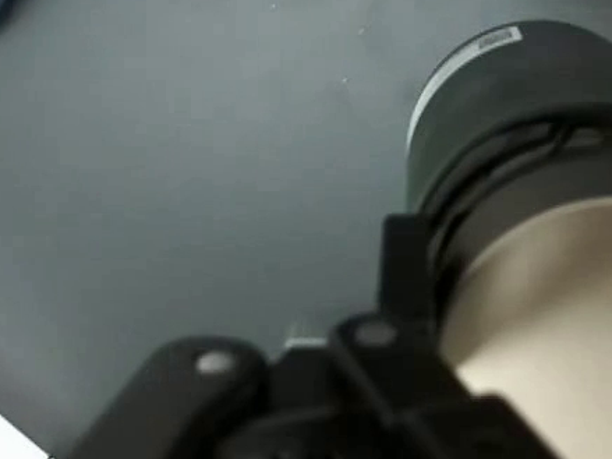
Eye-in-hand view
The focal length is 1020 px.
Could you estimate how far the spot at pixel column 159, row 183 is from the camera?
Answer:
0.457 metres
What distance separates the spot at pixel column 21, row 281 from the camera?
Answer:
0.512 metres
Of the spot at pixel column 200, row 169 and the spot at pixel column 558, row 283, which is a longer way from the camera?
Answer:
the spot at pixel column 200, row 169
How far does the spot at pixel column 137, row 169 lie from the point of view of this shot?
Answer:
0.457 metres
Quick check: how far is the spot at pixel column 137, row 169 from the spot at pixel column 46, row 120?
Answer:
0.044 metres
Estimate the true distance between the spot at pixel column 21, row 281 and the spot at pixel column 476, row 338.
Answer:
0.390 metres
